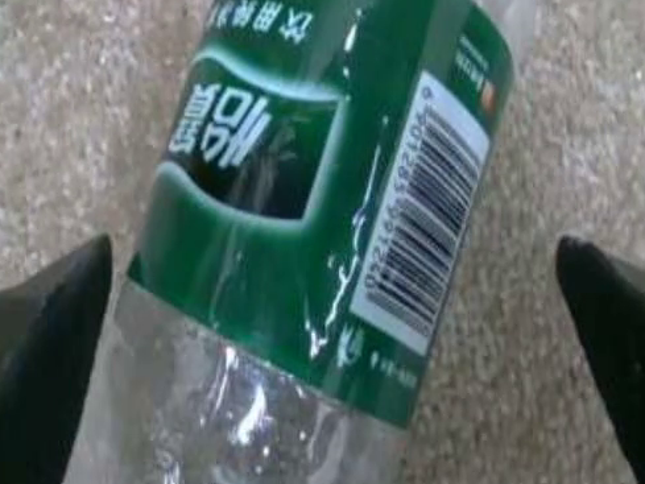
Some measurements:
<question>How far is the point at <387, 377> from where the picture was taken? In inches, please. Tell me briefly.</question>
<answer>The depth of the point at <387, 377> is 5.3 inches.</answer>
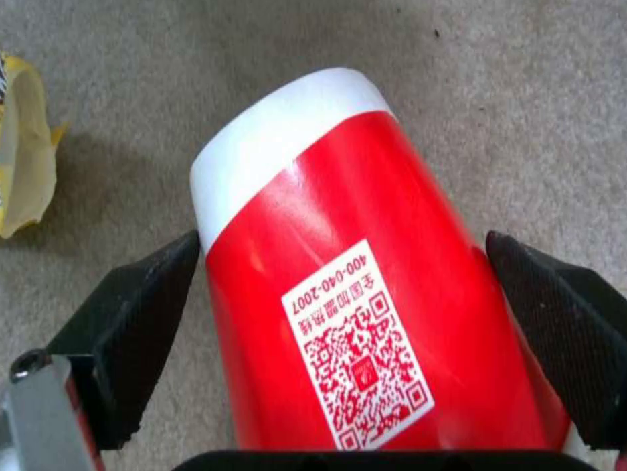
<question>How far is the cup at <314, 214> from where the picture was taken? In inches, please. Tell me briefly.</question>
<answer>The depth of the cup at <314, 214> is 4.2 inches.</answer>
